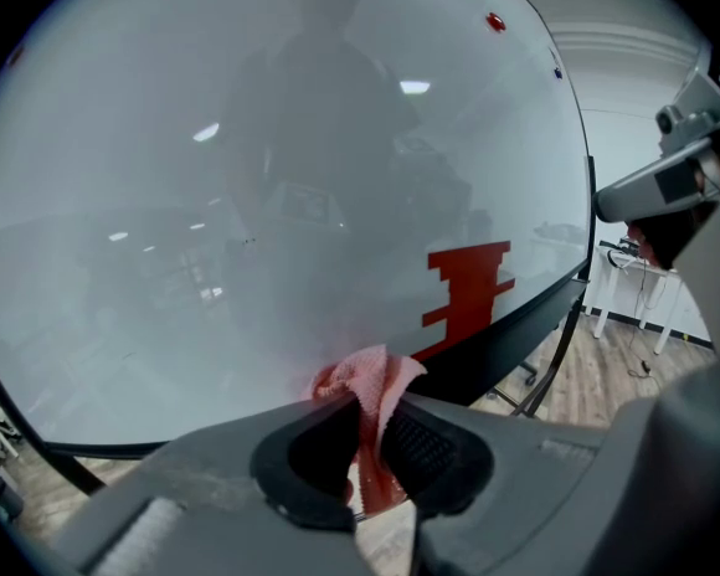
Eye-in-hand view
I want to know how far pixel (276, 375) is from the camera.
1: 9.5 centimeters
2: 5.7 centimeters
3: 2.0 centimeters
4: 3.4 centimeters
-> 1: 9.5 centimeters
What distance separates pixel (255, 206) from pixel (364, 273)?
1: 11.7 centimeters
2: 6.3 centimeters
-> 2: 6.3 centimeters
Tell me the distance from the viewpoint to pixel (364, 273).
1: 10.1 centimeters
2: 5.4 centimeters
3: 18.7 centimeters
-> 1: 10.1 centimeters
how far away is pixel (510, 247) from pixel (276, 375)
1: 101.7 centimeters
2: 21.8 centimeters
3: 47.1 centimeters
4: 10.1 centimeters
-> 2: 21.8 centimeters
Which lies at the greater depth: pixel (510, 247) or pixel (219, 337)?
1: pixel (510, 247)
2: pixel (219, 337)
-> 1: pixel (510, 247)
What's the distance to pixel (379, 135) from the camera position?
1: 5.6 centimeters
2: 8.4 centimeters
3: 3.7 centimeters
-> 2: 8.4 centimeters
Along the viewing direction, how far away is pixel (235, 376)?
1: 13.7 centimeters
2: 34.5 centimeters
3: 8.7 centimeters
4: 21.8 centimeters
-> 3: 8.7 centimeters
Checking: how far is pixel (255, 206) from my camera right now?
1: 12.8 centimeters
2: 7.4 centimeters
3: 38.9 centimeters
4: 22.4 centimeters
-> 2: 7.4 centimeters
